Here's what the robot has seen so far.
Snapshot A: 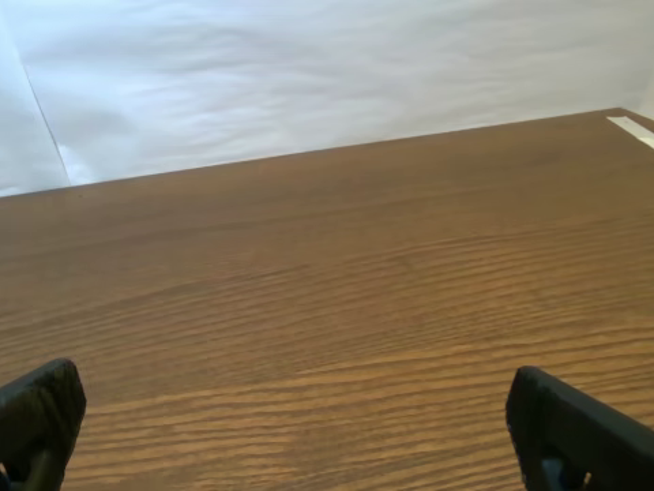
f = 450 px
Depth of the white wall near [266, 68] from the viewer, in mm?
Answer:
556
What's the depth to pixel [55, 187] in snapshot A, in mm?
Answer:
585
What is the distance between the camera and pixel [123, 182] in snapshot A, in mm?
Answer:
585
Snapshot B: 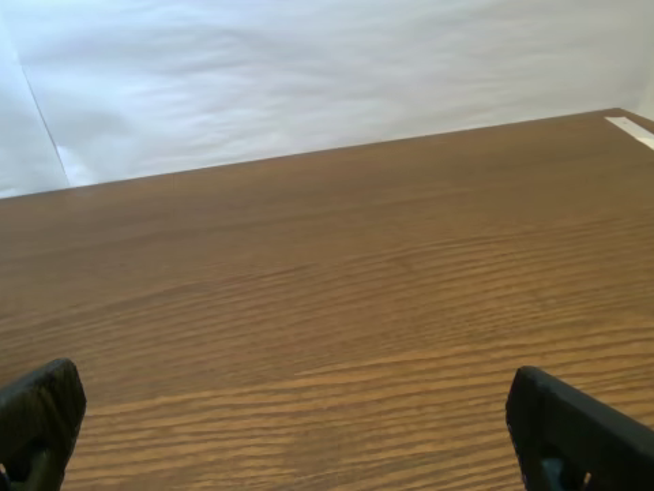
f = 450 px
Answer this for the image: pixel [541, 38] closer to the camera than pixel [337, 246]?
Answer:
Nope.
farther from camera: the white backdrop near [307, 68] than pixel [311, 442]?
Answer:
Yep.
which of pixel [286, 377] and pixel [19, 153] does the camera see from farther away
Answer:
pixel [19, 153]
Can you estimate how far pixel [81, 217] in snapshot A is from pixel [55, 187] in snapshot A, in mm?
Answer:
117
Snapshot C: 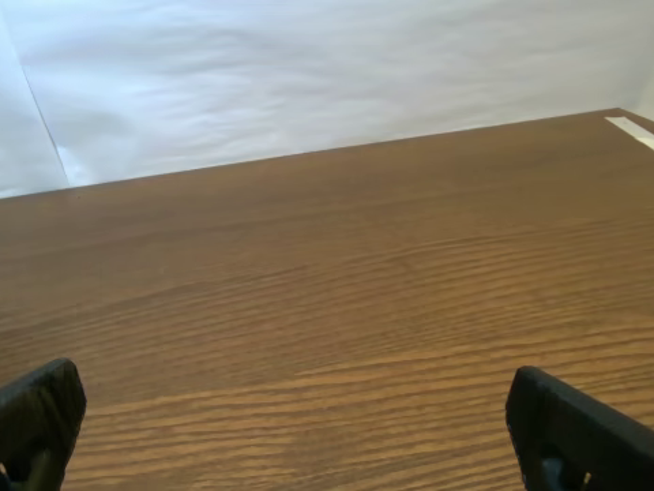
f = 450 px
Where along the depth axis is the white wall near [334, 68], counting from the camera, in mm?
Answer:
574
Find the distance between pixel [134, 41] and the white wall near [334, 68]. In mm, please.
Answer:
245
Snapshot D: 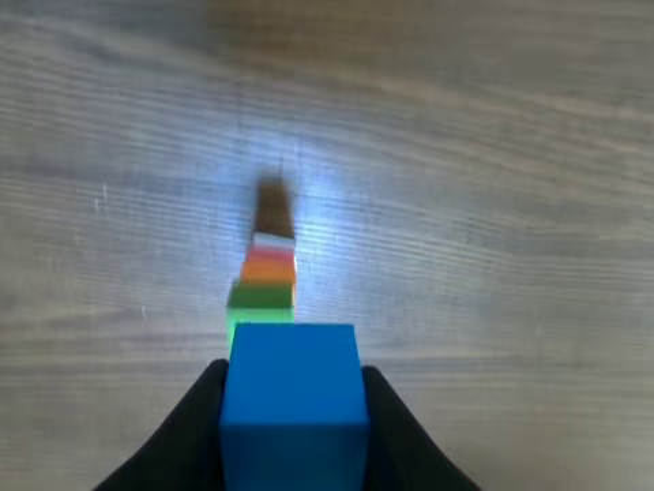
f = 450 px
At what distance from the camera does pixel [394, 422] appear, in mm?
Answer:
73
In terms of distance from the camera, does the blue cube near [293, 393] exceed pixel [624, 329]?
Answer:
Nope.
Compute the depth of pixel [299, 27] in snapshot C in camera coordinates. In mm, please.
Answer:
538
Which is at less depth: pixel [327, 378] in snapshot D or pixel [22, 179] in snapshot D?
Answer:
pixel [327, 378] in snapshot D
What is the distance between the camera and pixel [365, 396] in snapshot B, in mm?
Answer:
291
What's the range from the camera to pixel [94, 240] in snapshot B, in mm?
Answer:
469
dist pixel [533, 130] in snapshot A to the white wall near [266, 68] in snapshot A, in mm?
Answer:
381
